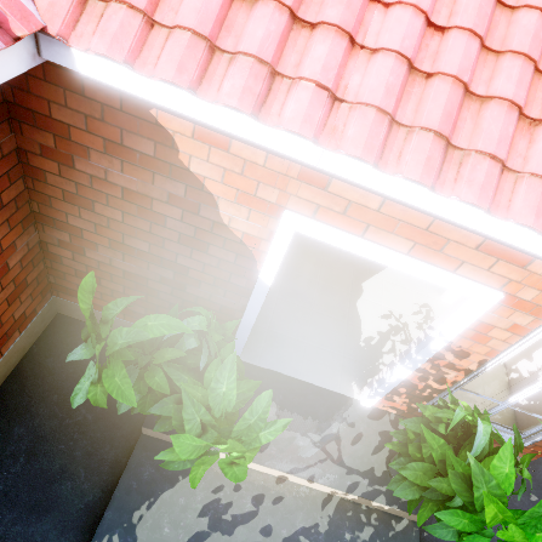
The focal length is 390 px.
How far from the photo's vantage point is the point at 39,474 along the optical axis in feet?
11.8

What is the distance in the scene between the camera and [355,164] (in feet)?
6.84

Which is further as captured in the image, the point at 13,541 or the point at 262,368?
the point at 262,368

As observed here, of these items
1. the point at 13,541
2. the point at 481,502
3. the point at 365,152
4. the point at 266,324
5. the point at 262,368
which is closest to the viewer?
the point at 365,152

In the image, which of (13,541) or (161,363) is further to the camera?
(13,541)

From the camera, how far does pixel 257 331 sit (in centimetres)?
471

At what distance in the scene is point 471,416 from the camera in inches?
123

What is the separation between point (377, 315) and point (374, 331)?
29 centimetres

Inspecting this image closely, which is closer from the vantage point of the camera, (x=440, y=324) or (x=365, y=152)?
(x=365, y=152)

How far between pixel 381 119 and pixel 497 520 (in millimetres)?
2476

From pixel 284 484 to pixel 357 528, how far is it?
828 mm

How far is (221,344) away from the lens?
10.4ft

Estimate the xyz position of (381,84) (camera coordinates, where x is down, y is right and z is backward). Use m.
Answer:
(-0.97, 0.58, -1.99)

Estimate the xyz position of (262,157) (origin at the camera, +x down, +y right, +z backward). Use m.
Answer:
(-0.74, -0.05, -2.51)

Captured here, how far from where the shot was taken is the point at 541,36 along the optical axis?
6.78ft

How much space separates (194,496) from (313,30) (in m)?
3.84

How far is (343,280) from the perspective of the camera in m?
5.65

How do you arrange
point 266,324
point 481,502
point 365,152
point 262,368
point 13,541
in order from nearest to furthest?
point 365,152 → point 481,502 → point 13,541 → point 262,368 → point 266,324

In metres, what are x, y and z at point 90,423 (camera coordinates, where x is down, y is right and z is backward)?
(1.52, -1.78, -3.95)

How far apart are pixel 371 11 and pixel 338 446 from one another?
3.83m

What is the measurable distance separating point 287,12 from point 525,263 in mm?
2198

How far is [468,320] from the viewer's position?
3072 millimetres

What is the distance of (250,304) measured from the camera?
11.8ft
